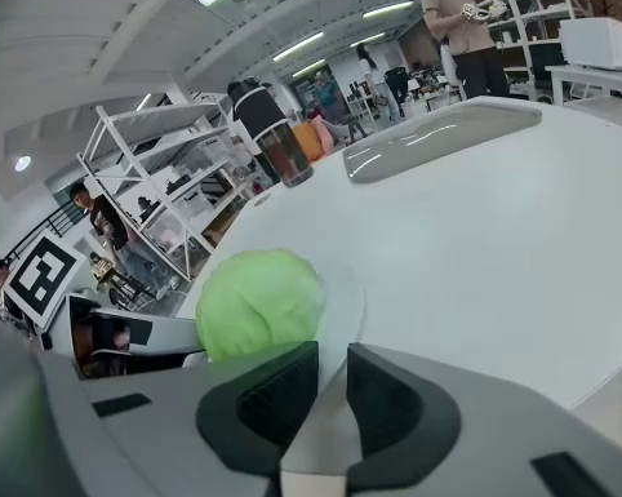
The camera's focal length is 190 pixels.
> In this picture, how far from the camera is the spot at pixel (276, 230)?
Approximately 31.5 centimeters
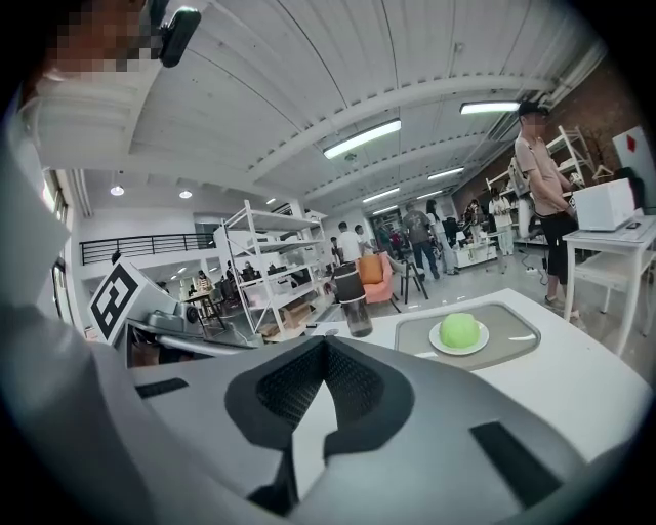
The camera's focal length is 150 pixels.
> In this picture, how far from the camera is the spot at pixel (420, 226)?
Approximately 270.3 centimeters
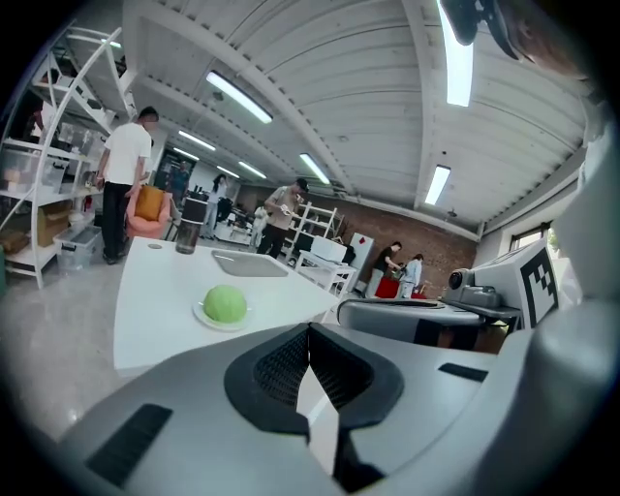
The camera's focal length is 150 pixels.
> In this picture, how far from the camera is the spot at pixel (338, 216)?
Approximately 426.9 centimeters
